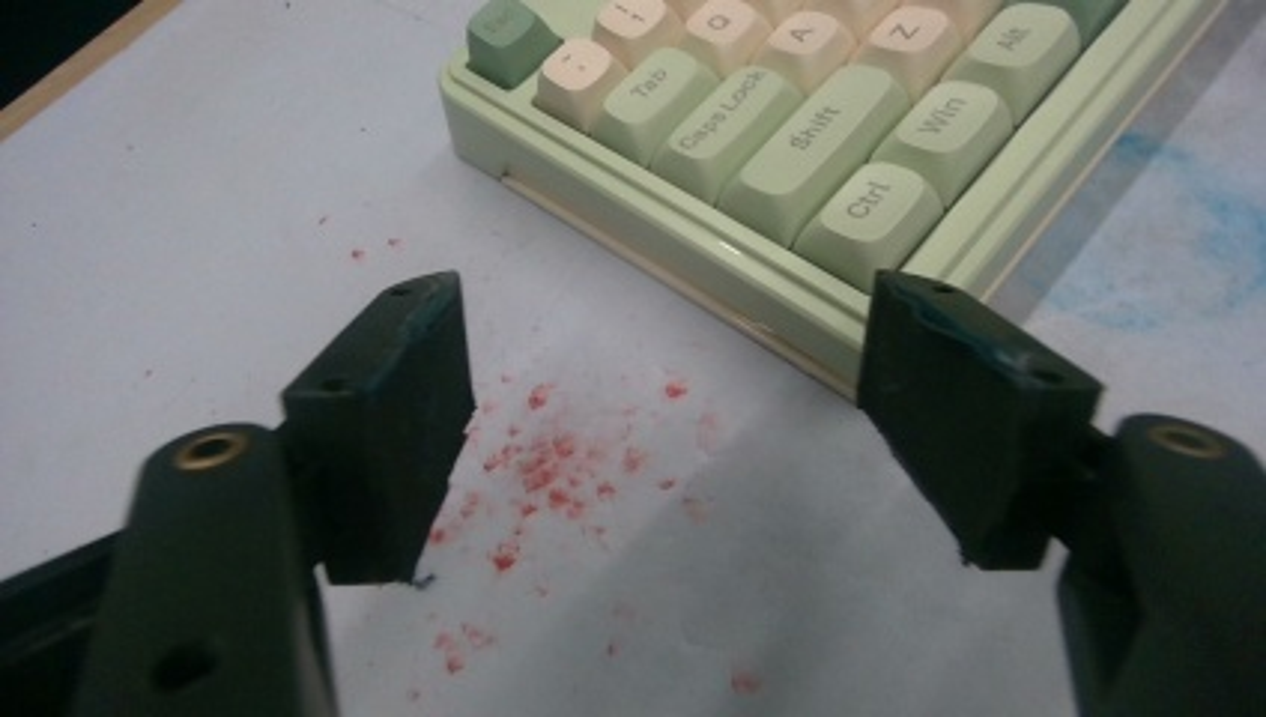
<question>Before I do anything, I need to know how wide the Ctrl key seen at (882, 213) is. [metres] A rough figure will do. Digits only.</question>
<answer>0.02</answer>
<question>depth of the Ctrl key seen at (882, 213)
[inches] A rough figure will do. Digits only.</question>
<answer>4</answer>
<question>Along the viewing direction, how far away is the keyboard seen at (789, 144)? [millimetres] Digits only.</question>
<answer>126</answer>
